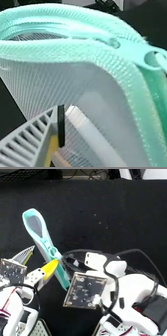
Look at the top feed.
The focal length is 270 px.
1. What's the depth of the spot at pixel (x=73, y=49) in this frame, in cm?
12.2 cm
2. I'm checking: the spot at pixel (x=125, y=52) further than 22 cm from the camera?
no
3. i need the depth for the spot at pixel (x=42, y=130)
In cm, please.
12.5 cm
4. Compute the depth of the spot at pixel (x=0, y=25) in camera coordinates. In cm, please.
15.1 cm
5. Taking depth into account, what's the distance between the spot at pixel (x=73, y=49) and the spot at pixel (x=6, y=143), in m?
0.048 m
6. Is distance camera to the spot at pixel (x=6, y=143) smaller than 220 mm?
yes
